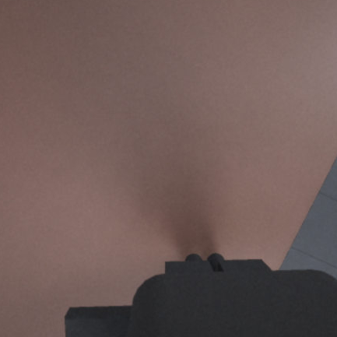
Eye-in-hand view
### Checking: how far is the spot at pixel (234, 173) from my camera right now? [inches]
6 in

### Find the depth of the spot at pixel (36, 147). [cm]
14 cm

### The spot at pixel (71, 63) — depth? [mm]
132 mm

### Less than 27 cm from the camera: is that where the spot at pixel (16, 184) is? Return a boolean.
true

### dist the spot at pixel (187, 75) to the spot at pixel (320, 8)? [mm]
75 mm

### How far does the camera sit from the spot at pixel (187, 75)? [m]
0.14 m

